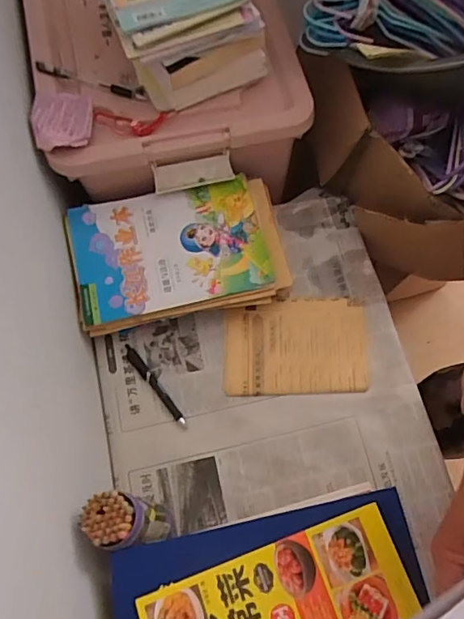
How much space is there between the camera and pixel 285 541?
46.8cm

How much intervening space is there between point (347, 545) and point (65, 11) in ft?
2.695

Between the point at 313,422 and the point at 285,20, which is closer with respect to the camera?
the point at 313,422

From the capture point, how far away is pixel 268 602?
445mm

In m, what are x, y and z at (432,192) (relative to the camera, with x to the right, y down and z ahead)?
(0.258, -0.148, 0.635)

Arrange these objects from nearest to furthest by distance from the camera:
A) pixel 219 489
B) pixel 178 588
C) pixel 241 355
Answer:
pixel 178 588 → pixel 219 489 → pixel 241 355

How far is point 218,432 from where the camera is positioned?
67.6 cm

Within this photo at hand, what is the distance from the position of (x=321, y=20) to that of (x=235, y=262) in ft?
1.103

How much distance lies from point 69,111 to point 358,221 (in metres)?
0.427

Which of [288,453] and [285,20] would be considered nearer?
[288,453]

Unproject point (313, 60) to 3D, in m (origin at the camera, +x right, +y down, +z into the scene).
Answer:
(0.115, -0.339, 0.708)

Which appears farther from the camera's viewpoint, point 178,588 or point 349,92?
point 349,92

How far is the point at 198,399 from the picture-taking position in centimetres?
69.4

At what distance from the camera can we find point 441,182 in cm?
61.8

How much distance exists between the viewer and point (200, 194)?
2.468 ft

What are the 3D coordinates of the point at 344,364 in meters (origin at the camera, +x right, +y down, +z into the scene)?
(0.160, 0.077, 0.695)

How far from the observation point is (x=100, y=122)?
2.312 ft

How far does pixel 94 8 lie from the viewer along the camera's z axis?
0.791 m

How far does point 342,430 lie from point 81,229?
1.491 feet

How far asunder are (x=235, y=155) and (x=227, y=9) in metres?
0.185

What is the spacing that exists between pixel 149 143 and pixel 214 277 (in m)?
0.191

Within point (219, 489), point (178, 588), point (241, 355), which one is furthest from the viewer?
point (241, 355)

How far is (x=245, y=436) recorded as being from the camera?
673 millimetres
